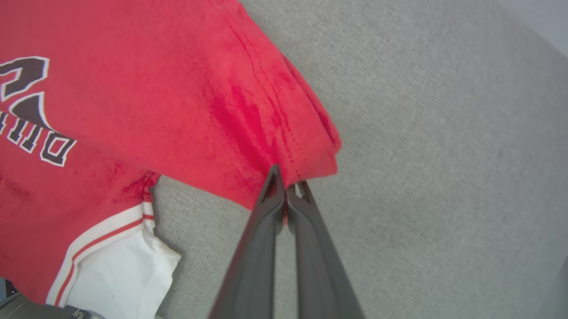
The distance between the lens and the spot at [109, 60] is 16.7 centimeters.
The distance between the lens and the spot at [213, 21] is 17.0 centimeters.
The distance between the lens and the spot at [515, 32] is 20.8 centimeters.
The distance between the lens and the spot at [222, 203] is 18.3 centimeters.
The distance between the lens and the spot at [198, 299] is 19.0 centimeters.
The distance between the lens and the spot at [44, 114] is 16.3 centimeters.
